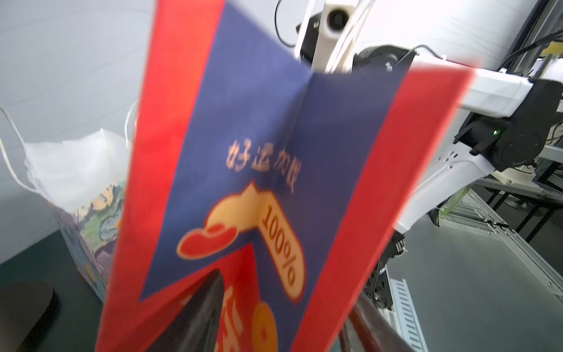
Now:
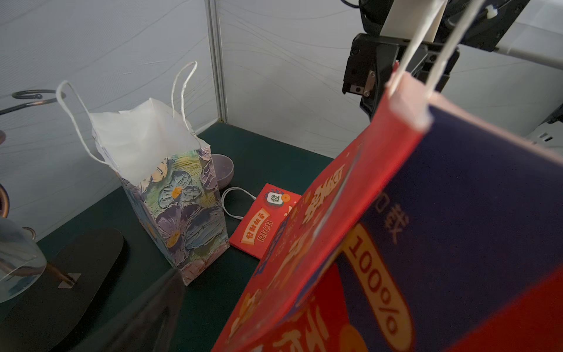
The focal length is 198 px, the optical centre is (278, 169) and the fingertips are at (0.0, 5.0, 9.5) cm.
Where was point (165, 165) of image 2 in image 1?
[110, 192]
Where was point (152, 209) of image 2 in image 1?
[91, 241]
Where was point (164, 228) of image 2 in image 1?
[104, 264]
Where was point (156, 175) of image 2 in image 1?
[98, 202]
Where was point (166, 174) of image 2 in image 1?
[111, 202]
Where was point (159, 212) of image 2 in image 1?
[99, 245]
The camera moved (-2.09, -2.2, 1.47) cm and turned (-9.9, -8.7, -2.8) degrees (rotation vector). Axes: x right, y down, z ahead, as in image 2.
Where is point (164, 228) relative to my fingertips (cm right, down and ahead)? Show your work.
Same point in image 1: (104, 264)
Lens distortion: small, but non-square pixels can throw off triangulation
Estimated depth ≈ 27.5 cm
Right of the camera ≈ -15.8 cm
Down from the camera ≈ 7.7 cm
From the fingertips = (right, down, depth) - fingertips = (-15.8, 7.7, 27.5) - (0.0, 5.0, 9.5) = (-15.8, 2.7, 18.0) cm
If I closed now, would that point be between the fingertips? no
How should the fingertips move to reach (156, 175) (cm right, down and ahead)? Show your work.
Same point in image 1: (98, 202)
Lens distortion: small, but non-square pixels can throw off triangulation
Estimated depth ≈ 24.3 cm
Right of the camera = (x - centre x) · depth / focal length = (156 - 278) · 24.3 / 198 = -15.0 cm
Down from the camera = (y - centre y) · depth / focal length = (175 - 169) · 24.3 / 198 = 0.7 cm
From the fingertips = (right, down, depth) - fingertips = (-15.0, 0.7, 24.3) - (0.0, 5.0, 9.5) = (-15.0, -4.3, 14.8) cm
If I closed now, would that point be between the fingertips? no
